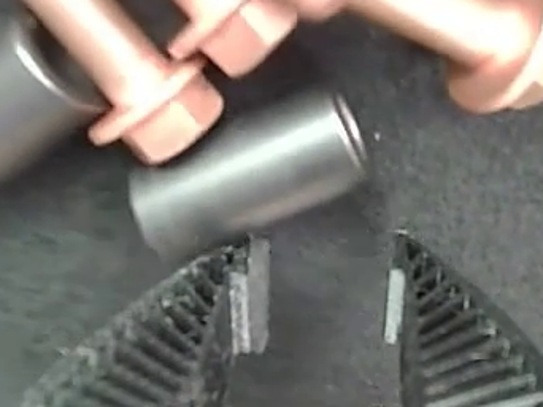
(1) Compute the depth of the sleeve at x=251, y=174 in camera coordinates.
Solution: 0.116 m
(2) Find the distance between the bolts at x=440, y=13 and the camera.
Solution: 0.100 m
(3) Please compare pixel x=13, y=388 and pixel x=99, y=113 and say which is nearer to the camera.
Solution: Pixel x=99, y=113
(4) Give me the range from the camera to pixel x=194, y=293.
Solution: 0.116 m
(5) What's the 3D distance the bolts at x=440, y=13 to the sleeve at x=251, y=174?
Solution: 0.039 m
(6) What's the depth of pixel x=527, y=345 in this frame?
Solution: 0.099 m
(7) Which of pixel x=342, y=326 and pixel x=180, y=178 is at the greater distance from the camera?
Solution: Pixel x=342, y=326
(8) How far from the camera would you say pixel x=67, y=242 is?
Solution: 0.143 m
